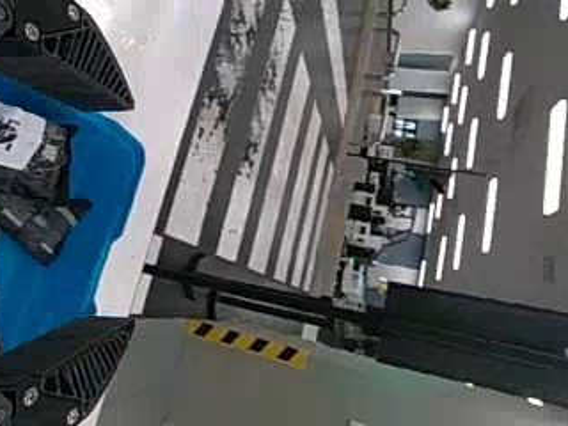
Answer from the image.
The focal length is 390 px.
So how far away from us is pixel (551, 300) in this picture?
3.79m.
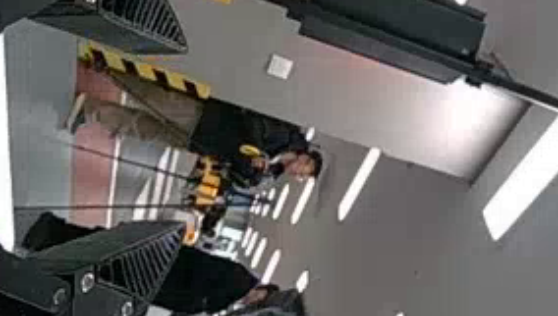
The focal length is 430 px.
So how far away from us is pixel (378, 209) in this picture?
4.31m.
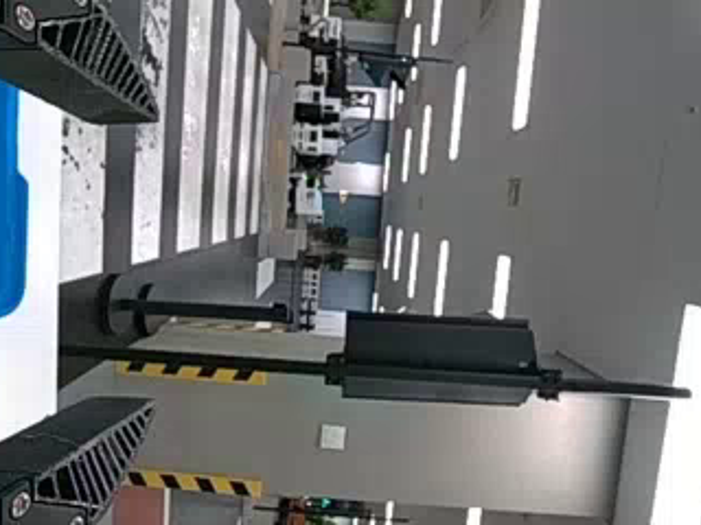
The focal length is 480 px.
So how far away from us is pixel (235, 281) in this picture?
5.39m.
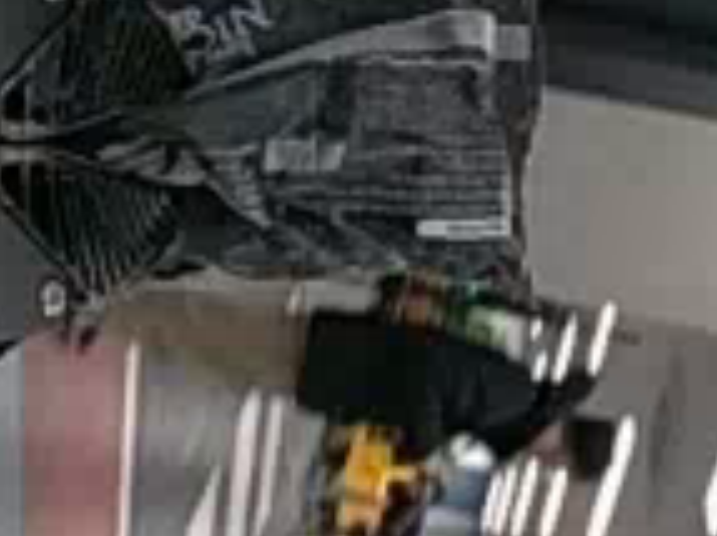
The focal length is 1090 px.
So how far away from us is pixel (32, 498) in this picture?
3.67m.
